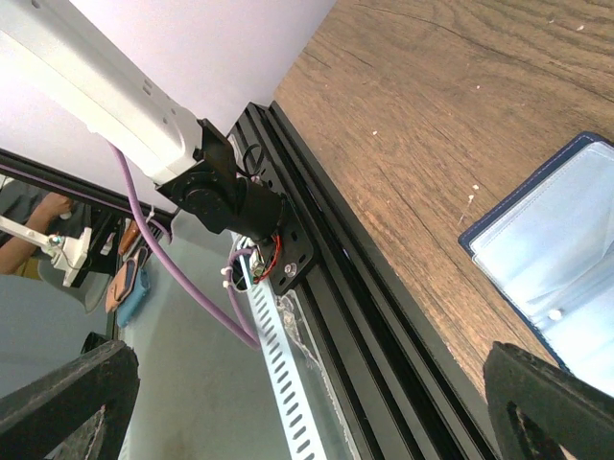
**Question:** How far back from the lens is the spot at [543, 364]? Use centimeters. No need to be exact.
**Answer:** 8

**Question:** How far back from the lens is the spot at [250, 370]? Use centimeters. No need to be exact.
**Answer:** 40

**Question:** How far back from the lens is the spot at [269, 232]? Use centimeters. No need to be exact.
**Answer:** 43

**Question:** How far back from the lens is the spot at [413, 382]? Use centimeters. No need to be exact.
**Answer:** 27

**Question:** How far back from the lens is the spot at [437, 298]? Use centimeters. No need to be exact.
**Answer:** 27

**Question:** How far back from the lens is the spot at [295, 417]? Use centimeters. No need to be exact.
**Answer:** 33

